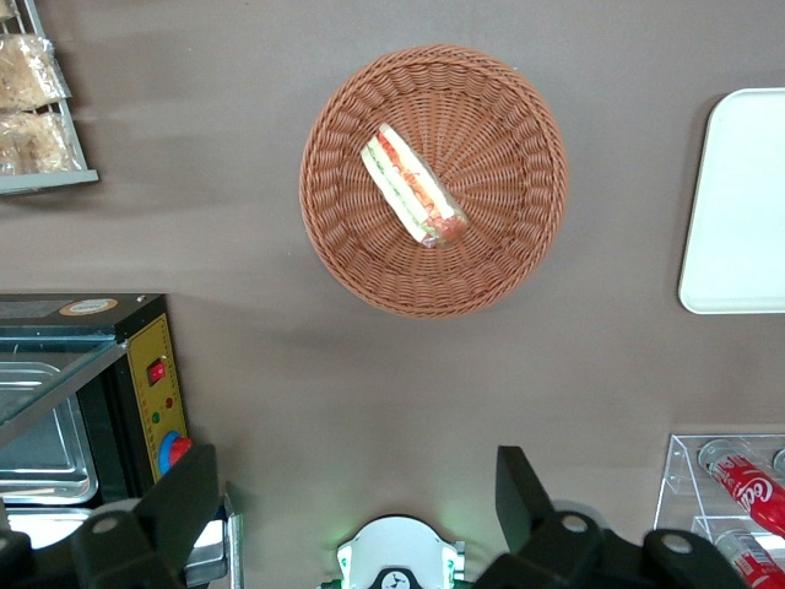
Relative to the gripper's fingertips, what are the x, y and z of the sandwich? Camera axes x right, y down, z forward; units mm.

(30, -167, 315)

